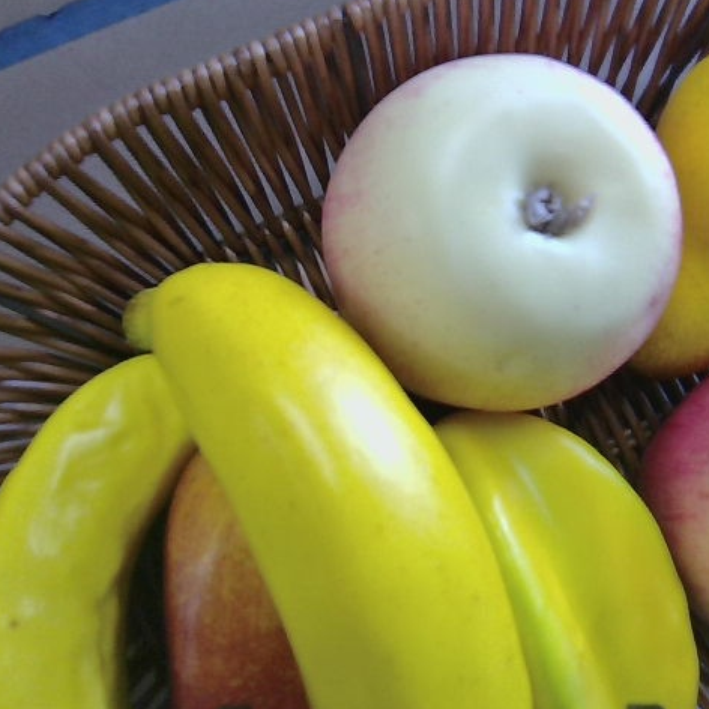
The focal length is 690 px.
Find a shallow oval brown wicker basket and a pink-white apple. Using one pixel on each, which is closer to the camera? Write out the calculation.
Shallow oval brown wicker basket: at (208, 165), depth ~ 17.3 cm
Pink-white apple: at (500, 211), depth ~ 13.3 cm
Compare the depths: 13.3 < 17.3
Closer to the camera: pink-white apple
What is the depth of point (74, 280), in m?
0.175
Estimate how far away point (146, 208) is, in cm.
17.5
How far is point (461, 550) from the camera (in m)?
0.122
